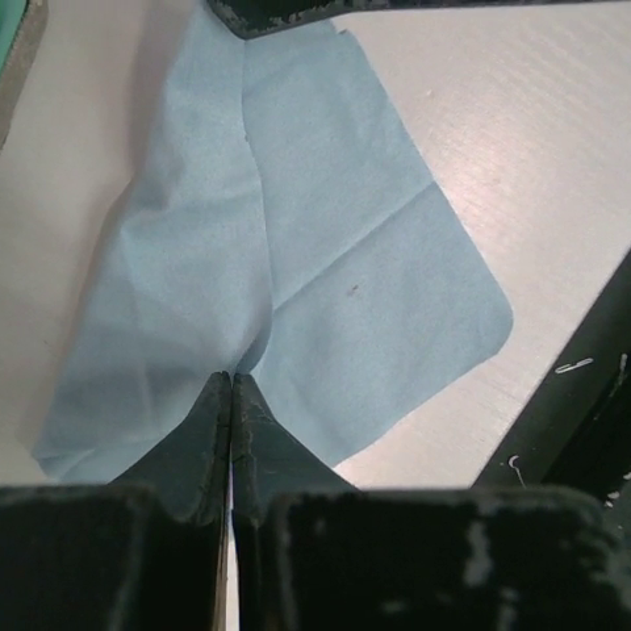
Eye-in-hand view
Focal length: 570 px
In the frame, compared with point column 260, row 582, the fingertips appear higher.
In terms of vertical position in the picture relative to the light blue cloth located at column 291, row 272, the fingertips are further down.
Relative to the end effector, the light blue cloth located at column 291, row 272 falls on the right.
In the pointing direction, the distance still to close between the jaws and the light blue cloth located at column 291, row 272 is 0.027 metres.
